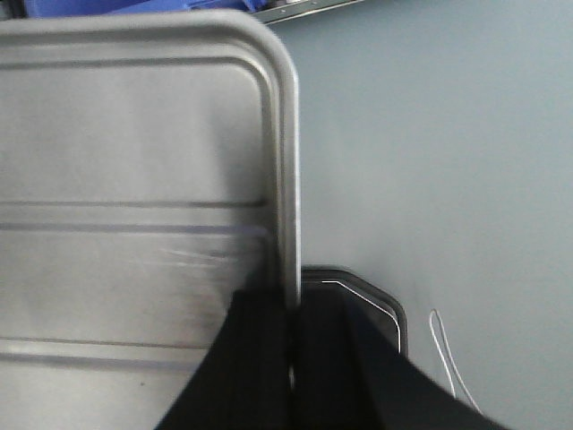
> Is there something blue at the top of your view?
Yes, part of something blue is visible at the top.
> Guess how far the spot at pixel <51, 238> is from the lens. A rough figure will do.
0.13 meters.
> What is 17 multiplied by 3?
17 multiplied by 3 is 51.
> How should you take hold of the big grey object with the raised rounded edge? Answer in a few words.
Grip it by its rim.
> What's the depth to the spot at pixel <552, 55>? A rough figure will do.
0.90 meters.
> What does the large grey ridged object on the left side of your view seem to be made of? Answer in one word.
Plastic
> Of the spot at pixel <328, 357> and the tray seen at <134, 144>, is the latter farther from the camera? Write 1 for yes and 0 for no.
1
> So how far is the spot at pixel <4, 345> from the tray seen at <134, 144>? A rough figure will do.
0.09 meters.
